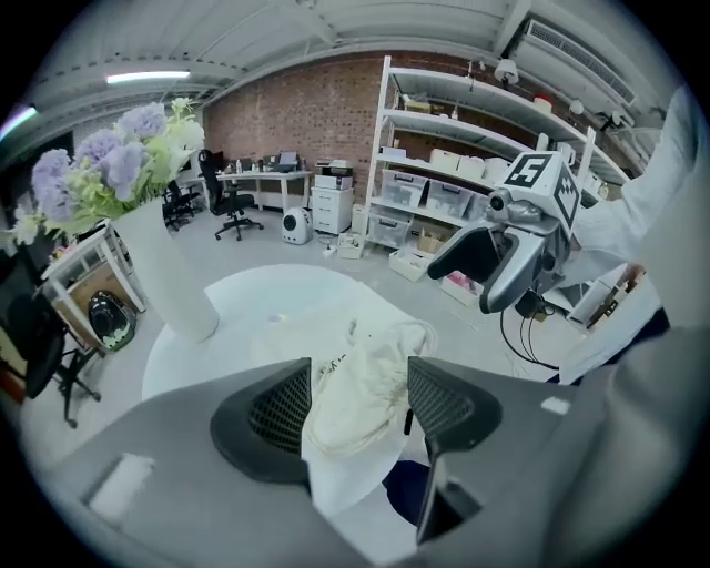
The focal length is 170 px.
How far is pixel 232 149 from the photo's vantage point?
2.372 meters

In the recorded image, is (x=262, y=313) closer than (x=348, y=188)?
Yes

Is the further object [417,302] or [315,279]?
[417,302]

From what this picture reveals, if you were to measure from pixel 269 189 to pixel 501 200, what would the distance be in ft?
11.297

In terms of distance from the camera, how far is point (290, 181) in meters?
2.390

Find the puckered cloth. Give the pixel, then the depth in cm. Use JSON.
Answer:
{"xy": [361, 388], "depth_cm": 19.2}

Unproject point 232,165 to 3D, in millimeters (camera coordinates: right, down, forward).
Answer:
(-2379, -2113, 2363)

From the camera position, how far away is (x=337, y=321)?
29.8 centimetres

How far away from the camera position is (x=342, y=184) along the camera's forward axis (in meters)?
1.789

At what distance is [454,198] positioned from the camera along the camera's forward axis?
4.351 feet

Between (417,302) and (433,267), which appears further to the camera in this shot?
(417,302)

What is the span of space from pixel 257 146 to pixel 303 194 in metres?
1.344

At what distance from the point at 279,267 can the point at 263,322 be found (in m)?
0.175

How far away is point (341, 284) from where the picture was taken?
38.7cm

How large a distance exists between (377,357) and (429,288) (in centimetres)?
142.4

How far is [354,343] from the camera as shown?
0.259m

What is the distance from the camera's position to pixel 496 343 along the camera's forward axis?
104.5cm

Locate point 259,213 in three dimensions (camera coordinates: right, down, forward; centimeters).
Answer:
(-180.0, -116.2, 266.6)
